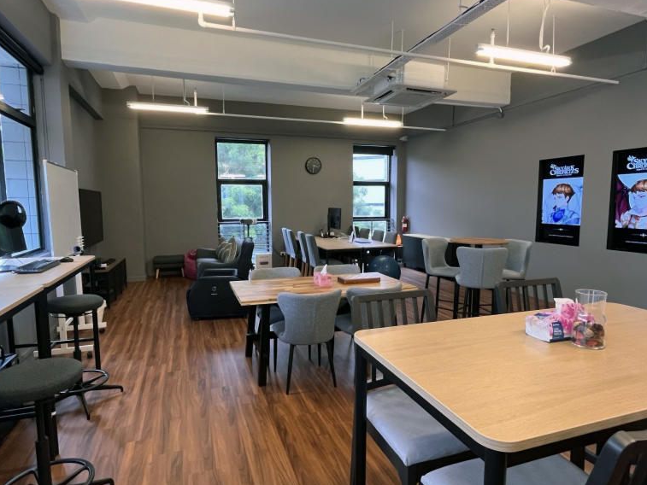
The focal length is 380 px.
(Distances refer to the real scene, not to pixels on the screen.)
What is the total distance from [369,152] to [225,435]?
25.2 ft

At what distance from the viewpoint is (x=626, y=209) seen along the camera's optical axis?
15.2ft

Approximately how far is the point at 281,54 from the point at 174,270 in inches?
186

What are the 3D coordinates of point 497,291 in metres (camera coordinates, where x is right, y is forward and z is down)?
(0.99, 2.14, 0.28)

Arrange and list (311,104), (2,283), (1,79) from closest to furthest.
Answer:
(2,283) < (1,79) < (311,104)

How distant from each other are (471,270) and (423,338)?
274cm

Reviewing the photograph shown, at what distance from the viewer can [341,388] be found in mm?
2976

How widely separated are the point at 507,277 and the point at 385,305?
301 cm

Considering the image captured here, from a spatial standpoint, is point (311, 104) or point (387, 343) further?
point (311, 104)

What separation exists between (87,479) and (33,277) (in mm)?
1257

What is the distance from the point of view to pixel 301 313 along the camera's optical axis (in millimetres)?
2726

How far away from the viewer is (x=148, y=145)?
7.30 metres

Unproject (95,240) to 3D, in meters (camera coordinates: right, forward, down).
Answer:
(-3.47, 5.68, -0.04)

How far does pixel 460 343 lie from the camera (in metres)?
1.45

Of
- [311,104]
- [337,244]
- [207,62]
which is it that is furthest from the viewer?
[311,104]

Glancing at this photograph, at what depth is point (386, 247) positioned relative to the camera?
6005mm

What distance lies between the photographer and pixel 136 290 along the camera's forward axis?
6.36 m

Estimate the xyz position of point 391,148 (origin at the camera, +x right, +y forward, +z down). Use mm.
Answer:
(1633, 9098, -2291)

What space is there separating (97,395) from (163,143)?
18.6 ft

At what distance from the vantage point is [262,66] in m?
4.93

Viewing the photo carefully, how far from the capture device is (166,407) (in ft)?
8.76

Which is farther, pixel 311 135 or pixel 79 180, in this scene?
pixel 311 135

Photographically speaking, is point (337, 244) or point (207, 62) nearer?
point (207, 62)
